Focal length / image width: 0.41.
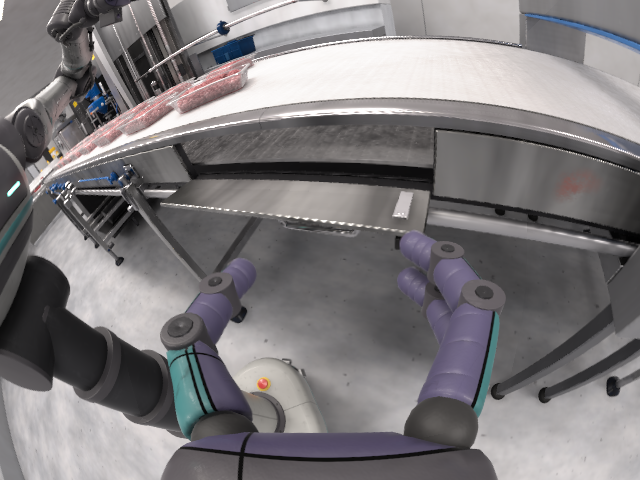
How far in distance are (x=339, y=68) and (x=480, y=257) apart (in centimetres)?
107.4

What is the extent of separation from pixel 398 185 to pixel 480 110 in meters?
0.170

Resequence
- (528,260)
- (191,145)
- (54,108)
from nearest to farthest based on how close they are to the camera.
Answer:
1. (54,108)
2. (191,145)
3. (528,260)

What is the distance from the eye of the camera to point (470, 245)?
3.867 ft

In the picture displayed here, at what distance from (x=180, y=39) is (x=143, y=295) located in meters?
1.766

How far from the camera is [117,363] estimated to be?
0.242 metres

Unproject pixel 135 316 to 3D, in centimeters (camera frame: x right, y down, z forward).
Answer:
(-118.8, 49.3, 136.0)

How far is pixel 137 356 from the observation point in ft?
0.957

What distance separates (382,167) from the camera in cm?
44.9

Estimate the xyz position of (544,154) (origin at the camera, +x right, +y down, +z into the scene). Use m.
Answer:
(0.268, -0.102, 0.222)

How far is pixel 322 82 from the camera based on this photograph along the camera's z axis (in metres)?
0.422

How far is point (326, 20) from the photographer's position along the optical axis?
1245mm

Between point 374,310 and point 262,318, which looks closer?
point 374,310

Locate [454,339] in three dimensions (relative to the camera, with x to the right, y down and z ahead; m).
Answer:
(0.026, 0.019, 0.044)

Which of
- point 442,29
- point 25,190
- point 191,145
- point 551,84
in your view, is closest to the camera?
point 25,190

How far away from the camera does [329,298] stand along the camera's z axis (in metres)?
1.182

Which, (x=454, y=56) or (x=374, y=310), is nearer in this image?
(x=454, y=56)

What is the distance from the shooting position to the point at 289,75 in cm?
54.3

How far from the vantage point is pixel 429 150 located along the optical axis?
0.383 meters

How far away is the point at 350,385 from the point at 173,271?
1313mm

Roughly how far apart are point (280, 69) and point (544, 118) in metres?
0.677

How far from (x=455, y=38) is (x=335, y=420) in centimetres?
145.5

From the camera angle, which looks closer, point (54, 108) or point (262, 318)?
point (54, 108)
